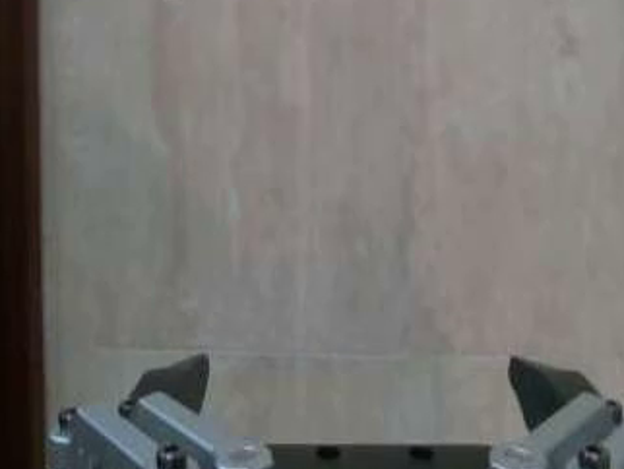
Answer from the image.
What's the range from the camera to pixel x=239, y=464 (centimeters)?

13.4 centimeters

